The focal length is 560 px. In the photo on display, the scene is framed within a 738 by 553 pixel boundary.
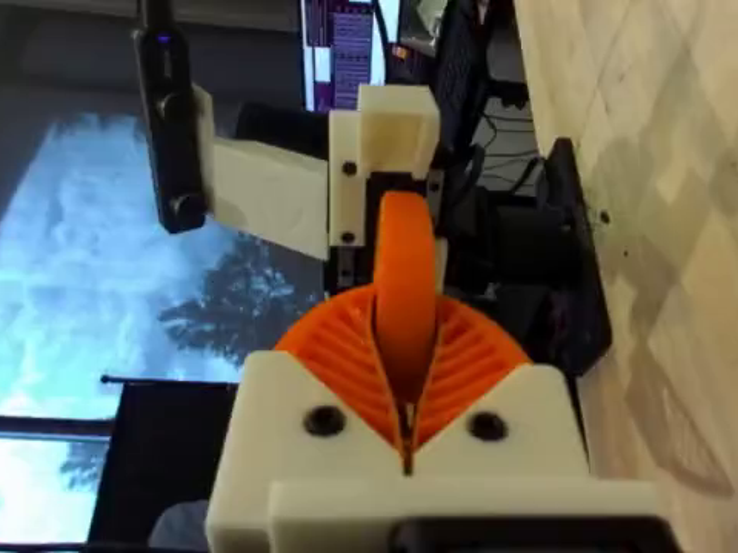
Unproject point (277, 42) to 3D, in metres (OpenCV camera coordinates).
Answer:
(-0.490, -1.261, 3.021)

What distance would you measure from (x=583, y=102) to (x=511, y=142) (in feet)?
7.296

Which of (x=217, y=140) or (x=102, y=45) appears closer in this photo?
(x=217, y=140)

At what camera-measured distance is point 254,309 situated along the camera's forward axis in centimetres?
239.4

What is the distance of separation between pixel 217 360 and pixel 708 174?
2195 mm

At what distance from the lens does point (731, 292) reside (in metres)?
0.257

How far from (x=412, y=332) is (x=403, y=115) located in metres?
0.115

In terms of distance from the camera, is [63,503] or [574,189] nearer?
[574,189]

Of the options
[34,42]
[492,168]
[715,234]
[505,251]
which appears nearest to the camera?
[715,234]

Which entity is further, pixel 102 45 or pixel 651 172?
pixel 102 45

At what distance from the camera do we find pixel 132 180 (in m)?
2.553

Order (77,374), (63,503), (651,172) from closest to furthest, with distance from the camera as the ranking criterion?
(651,172) < (63,503) < (77,374)

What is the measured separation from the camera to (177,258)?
8.003ft

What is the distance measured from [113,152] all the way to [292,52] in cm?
106.6

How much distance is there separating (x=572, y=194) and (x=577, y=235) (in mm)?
38

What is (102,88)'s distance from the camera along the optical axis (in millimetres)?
2719

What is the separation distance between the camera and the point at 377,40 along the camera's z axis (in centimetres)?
185.7

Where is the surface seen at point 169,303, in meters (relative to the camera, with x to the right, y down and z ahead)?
(-0.820, 0.110, 2.360)

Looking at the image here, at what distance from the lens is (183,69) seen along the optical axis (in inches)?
12.78

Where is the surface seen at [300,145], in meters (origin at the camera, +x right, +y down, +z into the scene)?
(-0.043, -0.084, 0.358)

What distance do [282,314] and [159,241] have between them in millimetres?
619

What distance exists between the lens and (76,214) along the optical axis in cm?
245.7

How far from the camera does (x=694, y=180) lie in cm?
29.3
